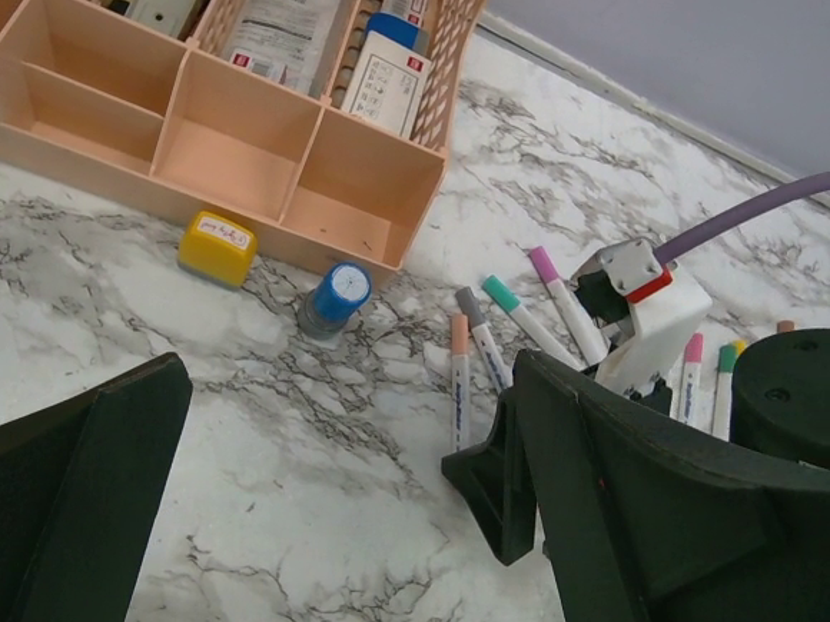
Suppose the yellow block at (218,249) was accidentally set down in the grey cap at (465,299)'s spot. To return it, should it go right or left in this view? left
Does the grey cap at (465,299) sit sideways between the yellow block at (218,249) and the image's left edge? no
